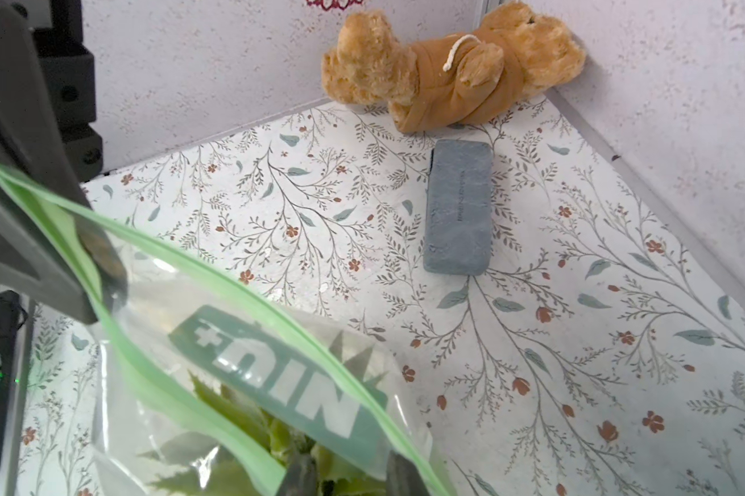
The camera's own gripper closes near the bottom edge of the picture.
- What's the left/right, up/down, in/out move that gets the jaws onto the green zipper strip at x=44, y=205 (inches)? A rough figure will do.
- Left: 3 inches, up: 2 inches and forward: 1 inch.
